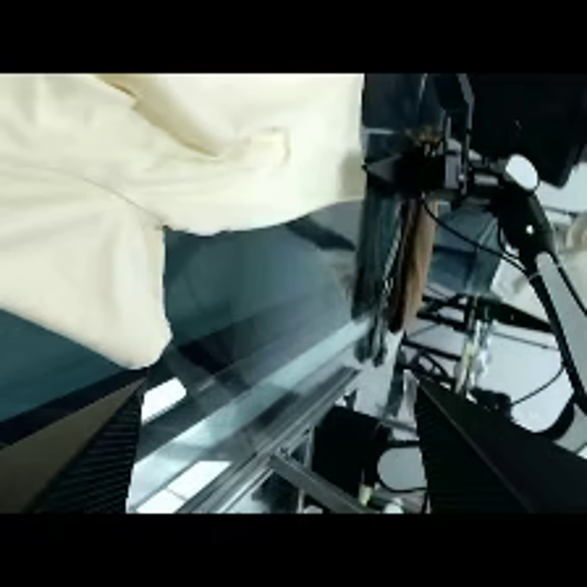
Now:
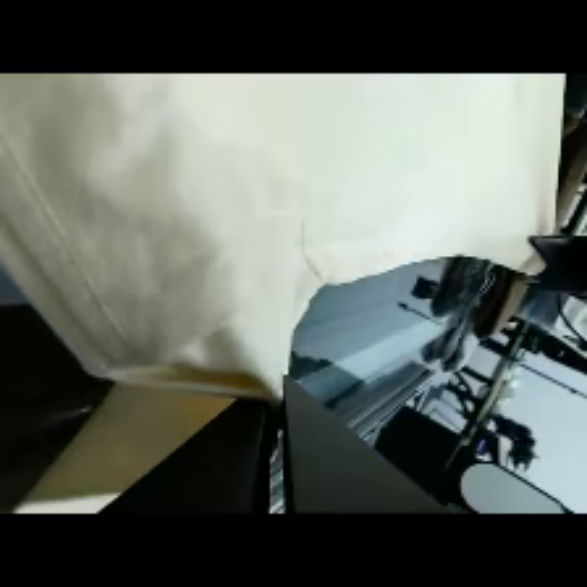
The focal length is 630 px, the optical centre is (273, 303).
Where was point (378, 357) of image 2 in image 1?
[294, 377]
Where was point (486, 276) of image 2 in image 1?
[384, 286]
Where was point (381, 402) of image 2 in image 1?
[312, 408]
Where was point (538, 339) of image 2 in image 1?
[488, 308]
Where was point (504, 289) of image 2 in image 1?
[402, 293]
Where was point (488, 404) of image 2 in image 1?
[461, 381]
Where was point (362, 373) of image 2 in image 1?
[283, 391]
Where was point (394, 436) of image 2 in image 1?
[329, 431]
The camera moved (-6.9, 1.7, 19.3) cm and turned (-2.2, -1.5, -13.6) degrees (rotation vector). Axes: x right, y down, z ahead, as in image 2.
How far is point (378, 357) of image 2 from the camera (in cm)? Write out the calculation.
In image 1: (294, 377)
Lens distortion: small
Without the rotation = (294, 377) rotated by (2.2, 1.5, 13.6) degrees = (295, 358)
Shift in x = 295 - 378 = -83 px
Pixels from centre = 295 - 273 = 22 px
Depth = (focal length · move right - pixels from centre · move ahead) / shift = (630 · (-6.9) - 22 · 19.3) / (-83) = (-4347 - 424.6) / (-83) = -4771.6 / (-83) = 57.5 cm
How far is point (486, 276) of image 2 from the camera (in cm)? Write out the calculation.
In image 1: (384, 286)
Lens distortion: small
Without the rotation = (384, 286) rotated by (2.2, 1.5, 13.6) degrees = (405, 291)
Shift in x = 405 - 486 = -81 px
Pixels from centre = 405 - 273 = 132 px
Depth = (focal length · move right - pixels from centre · move ahead) / shift = (630 · (-6.9) - 132 · 19.3) / (-81) = (-4347 - 2547.6) / (-81) = -6894.6 / (-81) = 85.1 cm
